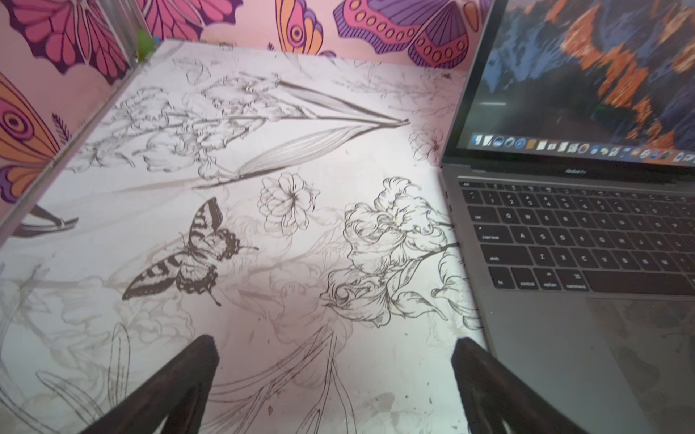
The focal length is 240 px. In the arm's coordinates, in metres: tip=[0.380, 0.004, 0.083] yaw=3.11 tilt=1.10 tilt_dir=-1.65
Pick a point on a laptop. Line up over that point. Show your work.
Laptop: pixel (568, 161)
Going straight down, the gripper lands at: (325, 370)
Offset right in the image ~ 0.250 m
Offset up in the image ~ 0.175 m
Image right, in the arm's axes = (cos(yaw), sin(yaw)) = (cos(3.11), sin(3.11)) = (-1.000, 0.032)
Image up, in the arm's axes = (-sin(yaw), cos(yaw)) = (-0.032, -1.000)
Move = offset right * image right + offset up * image up = 0.250 * (-1.000, 0.032) + 0.175 * (-0.032, -1.000) = (-0.256, -0.167) m
Goal = tip + move = (0.380, 0.004) + (-0.256, -0.167) = (0.124, -0.163) m
Length of the move = sqrt((-0.256)**2 + (-0.167)**2) = 0.306 m
Lined up before the move (within 0.02 m)? 0.306 >= 0.02, so no
